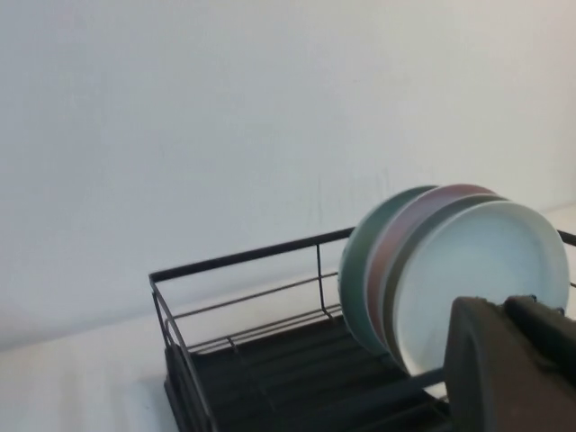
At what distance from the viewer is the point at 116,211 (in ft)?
2.25

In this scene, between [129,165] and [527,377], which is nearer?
[527,377]

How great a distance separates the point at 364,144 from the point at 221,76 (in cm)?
23.2

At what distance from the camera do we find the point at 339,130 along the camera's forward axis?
772mm

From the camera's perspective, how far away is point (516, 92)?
86.8 centimetres

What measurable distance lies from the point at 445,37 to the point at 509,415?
803 mm

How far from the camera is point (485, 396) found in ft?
0.25

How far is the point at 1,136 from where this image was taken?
613 millimetres

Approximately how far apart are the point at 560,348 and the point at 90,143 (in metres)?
0.64

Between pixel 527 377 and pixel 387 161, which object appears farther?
pixel 387 161

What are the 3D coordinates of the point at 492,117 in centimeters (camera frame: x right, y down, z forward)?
(31.8, -16.4, 86.7)

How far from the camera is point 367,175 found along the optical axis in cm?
81.1

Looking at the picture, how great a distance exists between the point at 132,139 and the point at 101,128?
0.04m

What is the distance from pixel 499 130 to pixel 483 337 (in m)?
0.86

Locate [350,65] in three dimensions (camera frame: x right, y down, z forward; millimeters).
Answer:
(83, -214, 750)

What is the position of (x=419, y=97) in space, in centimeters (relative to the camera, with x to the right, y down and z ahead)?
(19.0, -18.2, 80.6)

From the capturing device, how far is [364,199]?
0.82 meters

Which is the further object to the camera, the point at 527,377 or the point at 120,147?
the point at 120,147

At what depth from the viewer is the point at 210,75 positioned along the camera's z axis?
681mm

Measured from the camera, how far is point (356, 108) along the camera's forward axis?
773mm

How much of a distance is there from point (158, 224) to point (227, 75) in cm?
21.0
